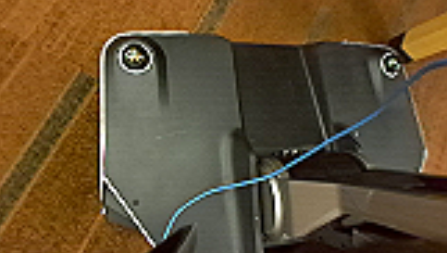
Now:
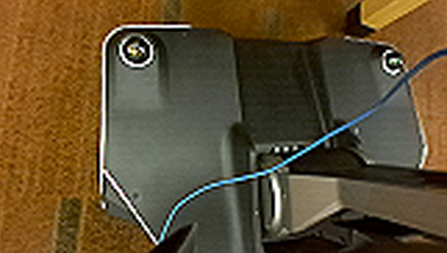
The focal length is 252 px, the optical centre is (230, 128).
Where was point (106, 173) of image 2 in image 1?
moved
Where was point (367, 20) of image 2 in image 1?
[408, 49]
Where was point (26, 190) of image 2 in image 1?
[55, 49]
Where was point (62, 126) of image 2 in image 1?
[109, 13]
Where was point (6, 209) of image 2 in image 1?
[31, 57]
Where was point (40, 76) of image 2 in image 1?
out of view
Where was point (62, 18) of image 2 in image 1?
out of view
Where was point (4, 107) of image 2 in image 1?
out of view
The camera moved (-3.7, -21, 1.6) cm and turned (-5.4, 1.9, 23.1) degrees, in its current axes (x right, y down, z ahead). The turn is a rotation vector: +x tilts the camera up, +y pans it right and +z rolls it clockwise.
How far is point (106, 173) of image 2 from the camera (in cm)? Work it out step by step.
Same point in image 1: it moved, so can't triangulate
Estimated depth: about 38.2 cm
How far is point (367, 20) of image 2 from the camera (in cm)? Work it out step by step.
Same point in image 1: (408, 49)
Lens distortion: small
Corrected for the turn = (408, 49) rotated by (5.4, -1.9, -23.1) degrees = (353, -40)
Disparity in y = -40 - 20 = -60 px
Pixels from centre = -40 - 128 = -168 px
Depth = (focal length * move down - pixels from centre * move ahead) / disparity = (252 * (-21) - (-168) * 1.6) / (-60) = (-5292 - (-268.8)) / (-60) = -5023.2 / (-60) = 83.7 cm
